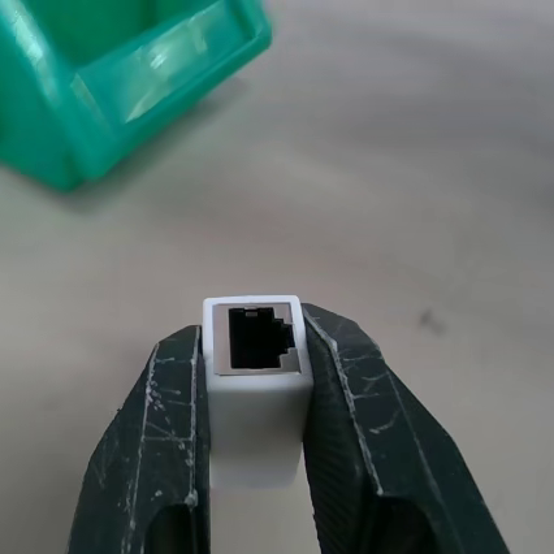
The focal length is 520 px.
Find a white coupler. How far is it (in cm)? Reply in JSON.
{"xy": [252, 410], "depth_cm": 8.2}
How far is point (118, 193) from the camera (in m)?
0.181
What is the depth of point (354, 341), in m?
0.080
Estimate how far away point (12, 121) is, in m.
0.153
